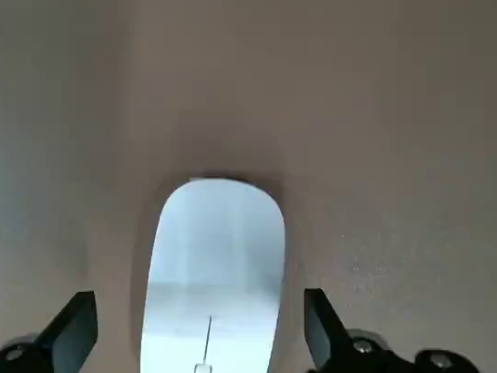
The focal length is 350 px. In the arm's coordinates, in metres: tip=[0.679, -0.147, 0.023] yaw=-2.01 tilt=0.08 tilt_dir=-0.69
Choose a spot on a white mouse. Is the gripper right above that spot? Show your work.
White mouse: pixel (213, 277)
Where the gripper would land: (203, 293)
Offset right in the picture ≈ 0.006 m
Offset up in the picture ≈ 0.007 m
Picture right, in the arm's axes = (cos(yaw), sin(yaw)) = (cos(-2.01), sin(-2.01)) = (-0.425, -0.905)
Picture up, in the arm's axes = (-sin(yaw), cos(yaw)) = (0.905, -0.425)
Move = offset right × picture right + offset up × picture up = 0.006 × (-0.425, -0.905) + 0.007 × (0.905, -0.425) = (0.004, -0.008) m
New position = tip + move = (0.679, -0.147) + (0.004, -0.008) = (0.683, -0.155) m
Length of the move = √(0.004² + (-0.008)²) = 0.009 m
Lined up (within 0.02 m)? 0.009 < 0.02, so yes
